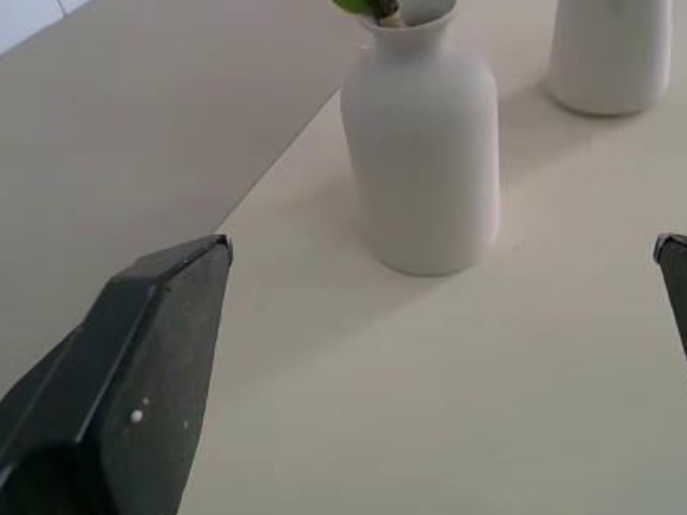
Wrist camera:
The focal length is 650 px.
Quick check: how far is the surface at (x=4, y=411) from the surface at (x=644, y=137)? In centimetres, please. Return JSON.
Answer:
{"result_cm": 41.7}
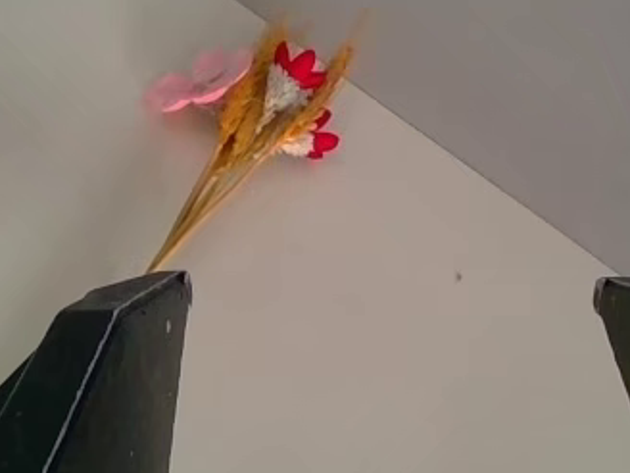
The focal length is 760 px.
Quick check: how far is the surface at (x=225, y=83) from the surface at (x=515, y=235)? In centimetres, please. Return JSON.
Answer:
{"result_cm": 18.1}
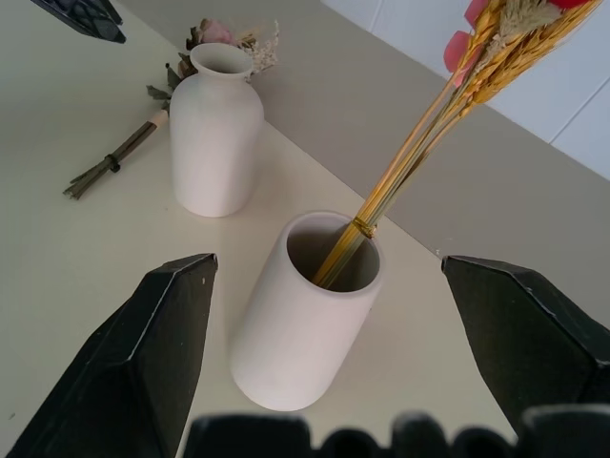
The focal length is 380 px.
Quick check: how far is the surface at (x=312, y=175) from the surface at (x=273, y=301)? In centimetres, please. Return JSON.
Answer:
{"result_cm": 26.7}
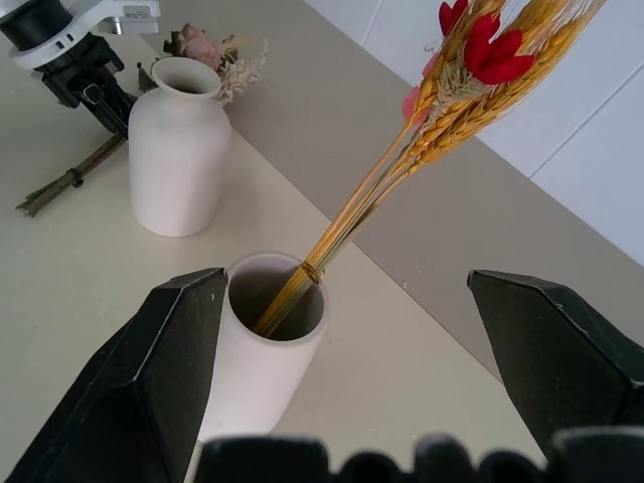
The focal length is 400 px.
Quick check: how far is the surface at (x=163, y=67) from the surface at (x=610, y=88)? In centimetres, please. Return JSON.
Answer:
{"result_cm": 57.9}
